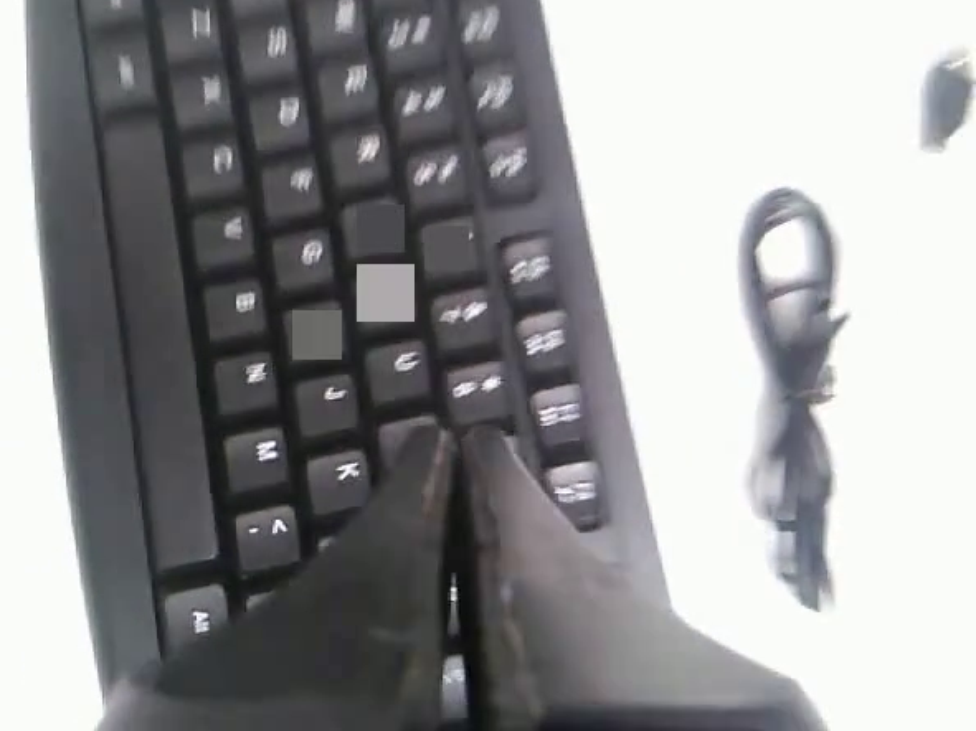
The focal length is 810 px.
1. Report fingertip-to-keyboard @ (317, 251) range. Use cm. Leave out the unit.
10.8
